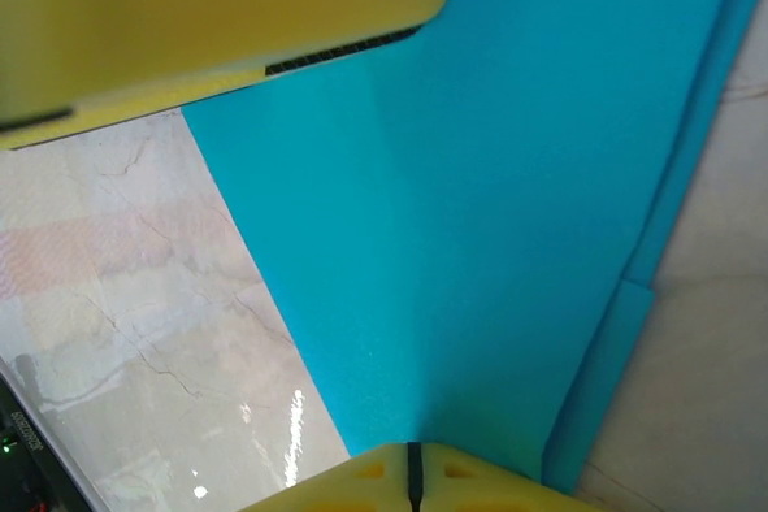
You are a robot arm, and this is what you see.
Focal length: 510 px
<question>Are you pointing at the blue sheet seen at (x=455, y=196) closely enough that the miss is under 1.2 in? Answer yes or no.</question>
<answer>no</answer>
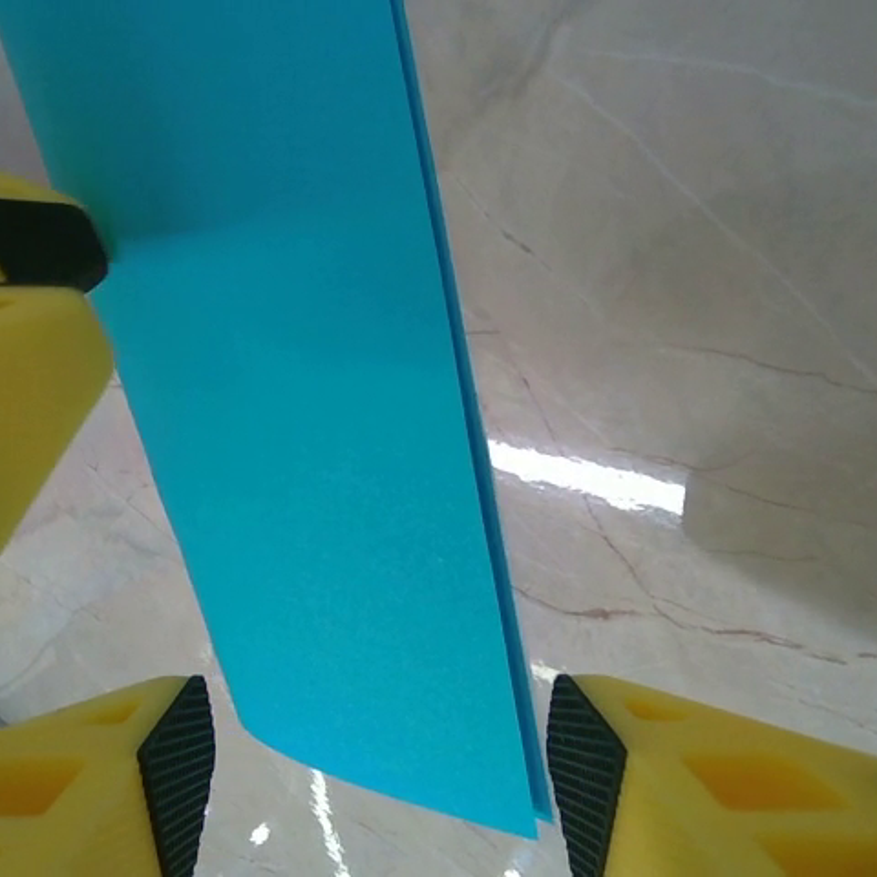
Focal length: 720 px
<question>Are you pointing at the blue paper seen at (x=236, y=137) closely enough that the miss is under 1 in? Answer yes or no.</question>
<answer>no</answer>
